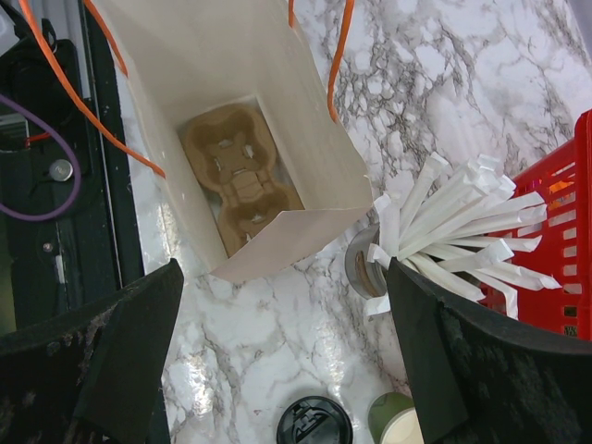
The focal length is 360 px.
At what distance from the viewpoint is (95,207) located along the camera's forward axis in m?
0.475

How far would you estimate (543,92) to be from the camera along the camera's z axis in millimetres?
544

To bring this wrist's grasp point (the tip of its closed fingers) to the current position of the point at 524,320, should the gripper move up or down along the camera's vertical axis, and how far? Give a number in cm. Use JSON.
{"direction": "down", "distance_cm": 7.4}

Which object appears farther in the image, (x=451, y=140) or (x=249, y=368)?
(x=451, y=140)

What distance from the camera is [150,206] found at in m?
0.479

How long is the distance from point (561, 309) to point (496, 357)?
0.972 ft

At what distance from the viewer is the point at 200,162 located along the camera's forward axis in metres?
0.450

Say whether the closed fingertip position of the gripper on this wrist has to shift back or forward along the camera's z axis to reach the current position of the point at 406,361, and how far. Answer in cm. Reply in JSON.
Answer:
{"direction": "back", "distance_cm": 2.4}

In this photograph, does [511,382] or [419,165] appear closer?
[511,382]

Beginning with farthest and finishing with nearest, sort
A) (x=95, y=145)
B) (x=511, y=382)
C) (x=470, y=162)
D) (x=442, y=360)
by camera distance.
(x=95, y=145)
(x=470, y=162)
(x=442, y=360)
(x=511, y=382)

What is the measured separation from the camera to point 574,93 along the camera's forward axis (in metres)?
0.547

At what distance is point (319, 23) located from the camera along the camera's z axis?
1.764 feet

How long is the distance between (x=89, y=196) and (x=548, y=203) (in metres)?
0.529

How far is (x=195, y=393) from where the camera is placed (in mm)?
447

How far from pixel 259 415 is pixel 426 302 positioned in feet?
1.360

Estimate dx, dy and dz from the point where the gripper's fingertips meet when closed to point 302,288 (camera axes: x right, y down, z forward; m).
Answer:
(0.011, 0.064, 0.326)

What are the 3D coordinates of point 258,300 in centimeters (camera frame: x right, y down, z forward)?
(-5.2, 9.8, 47.0)

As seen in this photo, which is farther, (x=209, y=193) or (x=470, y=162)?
(x=209, y=193)

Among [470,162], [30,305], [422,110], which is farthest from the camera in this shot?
[422,110]

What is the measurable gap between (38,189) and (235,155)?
10.32 inches

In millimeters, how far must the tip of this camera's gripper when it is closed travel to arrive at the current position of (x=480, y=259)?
185

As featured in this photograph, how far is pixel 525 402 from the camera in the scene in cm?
6.1

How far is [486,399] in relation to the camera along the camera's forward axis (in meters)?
0.073

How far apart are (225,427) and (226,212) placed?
10.44 inches

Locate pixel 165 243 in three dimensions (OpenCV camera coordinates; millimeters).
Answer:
(-174, 26, 473)

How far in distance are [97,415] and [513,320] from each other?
0.102m

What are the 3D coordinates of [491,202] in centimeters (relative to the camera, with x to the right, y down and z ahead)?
(15.4, -1.7, 28.7)
